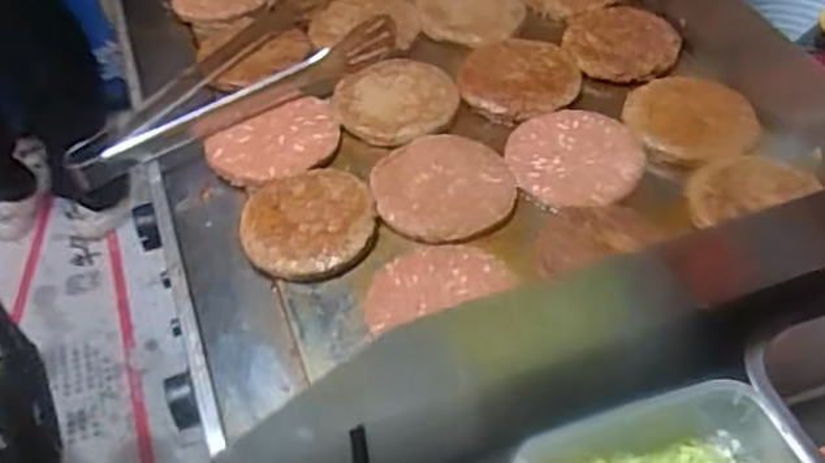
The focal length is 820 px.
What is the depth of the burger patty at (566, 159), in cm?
63.4
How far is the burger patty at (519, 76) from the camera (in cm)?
69.6
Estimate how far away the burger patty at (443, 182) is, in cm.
61.5
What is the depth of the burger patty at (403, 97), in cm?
68.2
